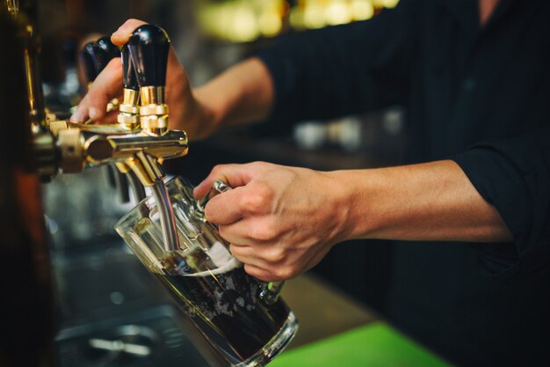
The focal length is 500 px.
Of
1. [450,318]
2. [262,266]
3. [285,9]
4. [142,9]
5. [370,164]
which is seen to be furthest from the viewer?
[142,9]

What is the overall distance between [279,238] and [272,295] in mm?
79

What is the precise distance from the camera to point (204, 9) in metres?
3.88

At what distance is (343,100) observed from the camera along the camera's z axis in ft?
4.22

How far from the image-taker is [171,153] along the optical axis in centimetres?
50

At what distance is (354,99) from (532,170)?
2.31ft

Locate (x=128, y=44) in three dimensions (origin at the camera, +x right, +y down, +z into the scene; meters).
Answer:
(-0.14, -0.13, 0.46)

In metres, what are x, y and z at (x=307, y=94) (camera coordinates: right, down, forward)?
(0.08, -0.22, 1.22)

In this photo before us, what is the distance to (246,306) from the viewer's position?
0.56 meters

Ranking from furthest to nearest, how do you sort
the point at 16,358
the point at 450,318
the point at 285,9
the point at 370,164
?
the point at 285,9, the point at 370,164, the point at 450,318, the point at 16,358

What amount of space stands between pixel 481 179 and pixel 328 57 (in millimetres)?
693

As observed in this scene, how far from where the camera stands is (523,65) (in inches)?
36.1

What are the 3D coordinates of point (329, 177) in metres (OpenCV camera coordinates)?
(0.06, -0.01, 0.58)

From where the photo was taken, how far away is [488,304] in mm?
963

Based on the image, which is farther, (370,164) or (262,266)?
(370,164)

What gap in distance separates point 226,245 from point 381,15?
908mm

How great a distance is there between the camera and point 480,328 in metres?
1.00

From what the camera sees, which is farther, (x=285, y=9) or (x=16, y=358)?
(x=285, y=9)

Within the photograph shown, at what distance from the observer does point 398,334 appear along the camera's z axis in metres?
1.03

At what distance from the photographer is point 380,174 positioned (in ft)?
2.00

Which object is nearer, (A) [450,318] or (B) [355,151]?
(A) [450,318]

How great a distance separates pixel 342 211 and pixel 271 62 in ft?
2.17

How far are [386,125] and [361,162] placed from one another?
8.2 inches
